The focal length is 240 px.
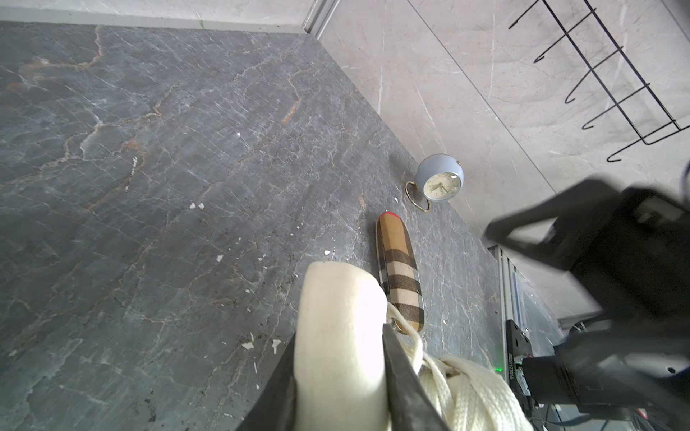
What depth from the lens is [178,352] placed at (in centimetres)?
17.6

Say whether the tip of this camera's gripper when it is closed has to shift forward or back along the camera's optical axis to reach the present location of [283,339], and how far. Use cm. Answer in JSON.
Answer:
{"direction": "forward", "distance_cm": 12.8}

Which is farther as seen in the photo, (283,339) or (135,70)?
(135,70)

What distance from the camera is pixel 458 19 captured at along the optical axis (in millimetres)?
492

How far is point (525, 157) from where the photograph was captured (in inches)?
21.52

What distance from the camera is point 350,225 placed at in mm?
348

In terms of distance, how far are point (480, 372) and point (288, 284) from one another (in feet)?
0.583

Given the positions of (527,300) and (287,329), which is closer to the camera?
(287,329)

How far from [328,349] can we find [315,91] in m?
0.461

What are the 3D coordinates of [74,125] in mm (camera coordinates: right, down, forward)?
(-224, -62, 200)

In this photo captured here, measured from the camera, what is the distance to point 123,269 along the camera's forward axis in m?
0.178

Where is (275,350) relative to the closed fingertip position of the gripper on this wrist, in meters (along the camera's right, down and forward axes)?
(-0.061, 0.070, 0.120)

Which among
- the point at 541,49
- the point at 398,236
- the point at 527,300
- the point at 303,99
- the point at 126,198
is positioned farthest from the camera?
the point at 527,300

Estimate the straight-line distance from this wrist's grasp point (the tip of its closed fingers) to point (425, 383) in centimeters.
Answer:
5.9

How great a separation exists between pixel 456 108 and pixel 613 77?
10.08 inches

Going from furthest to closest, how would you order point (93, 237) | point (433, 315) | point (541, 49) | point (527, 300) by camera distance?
point (527, 300) → point (541, 49) → point (433, 315) → point (93, 237)

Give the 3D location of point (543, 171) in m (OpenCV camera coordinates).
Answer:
(0.448, -0.071, 0.543)

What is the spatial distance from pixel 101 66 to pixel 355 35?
1.684ft

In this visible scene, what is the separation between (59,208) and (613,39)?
74.8 cm

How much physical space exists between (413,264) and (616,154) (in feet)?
1.606

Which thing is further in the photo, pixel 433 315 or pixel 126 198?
pixel 433 315

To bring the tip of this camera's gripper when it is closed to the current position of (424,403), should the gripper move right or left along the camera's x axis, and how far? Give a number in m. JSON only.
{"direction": "right", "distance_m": 0.021}

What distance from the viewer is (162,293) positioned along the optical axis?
7.30 inches

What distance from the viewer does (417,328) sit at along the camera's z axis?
29.3cm

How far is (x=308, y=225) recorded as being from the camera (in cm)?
30.0

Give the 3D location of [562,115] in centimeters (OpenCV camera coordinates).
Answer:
(43.8, -17.0, 48.4)

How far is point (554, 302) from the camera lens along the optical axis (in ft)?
2.195
